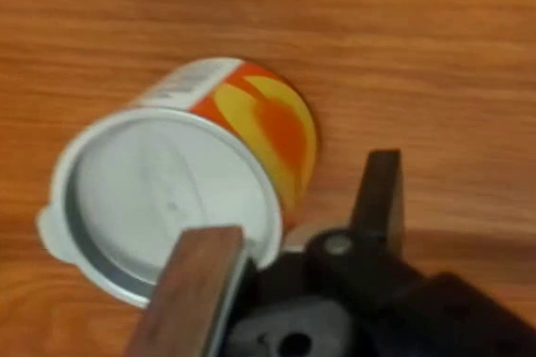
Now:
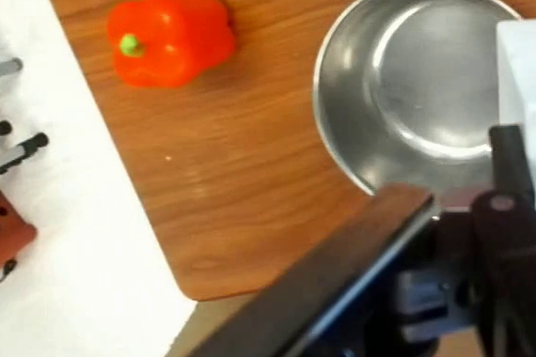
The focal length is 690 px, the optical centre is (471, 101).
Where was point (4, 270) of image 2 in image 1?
out of view
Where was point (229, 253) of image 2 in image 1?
out of view
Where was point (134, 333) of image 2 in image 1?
out of view
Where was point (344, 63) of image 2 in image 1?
out of view
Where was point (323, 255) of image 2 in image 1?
on the gripper
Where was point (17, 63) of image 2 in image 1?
out of view
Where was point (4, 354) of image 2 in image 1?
out of view
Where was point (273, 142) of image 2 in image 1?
out of view
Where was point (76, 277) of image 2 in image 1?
out of view
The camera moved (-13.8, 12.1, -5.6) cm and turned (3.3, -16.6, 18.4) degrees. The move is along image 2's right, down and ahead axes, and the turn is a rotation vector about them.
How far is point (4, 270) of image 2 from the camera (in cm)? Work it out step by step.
Same point in image 1: out of view, so can't triangulate
Estimated depth ≈ 145.4 cm
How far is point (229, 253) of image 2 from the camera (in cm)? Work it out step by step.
Same point in image 1: out of view, so can't triangulate
Estimated depth ≈ 43.4 cm
